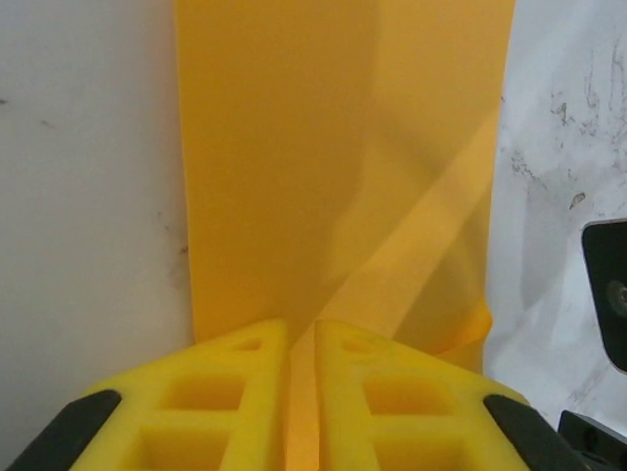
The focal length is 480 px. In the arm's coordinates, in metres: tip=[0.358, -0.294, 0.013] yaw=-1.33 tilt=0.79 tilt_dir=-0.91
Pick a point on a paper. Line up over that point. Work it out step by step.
Paper: at (341, 50)
Where the gripper would land: (297, 340)
Error right in the image: about 0.010 m
Error up in the image: about 0.056 m
Image right, in the arm's axes = (cos(yaw), sin(yaw)) = (cos(-1.33), sin(-1.33)) = (0.238, -0.971)
Image up, in the arm's axes = (-sin(yaw), cos(yaw)) = (0.971, 0.238)
Move = error right * image right + error up * image up = 0.010 * (0.238, -0.971) + 0.056 * (0.971, 0.238) = (0.057, 0.004) m
Goal = tip + move = (0.358, -0.294) + (0.057, 0.004) = (0.415, -0.290) m
Distance to move = sqrt(0.057^2 + 0.004^2) = 0.057 m
Lined up before the move (within 0.02 m)? 0.057 >= 0.02, so no
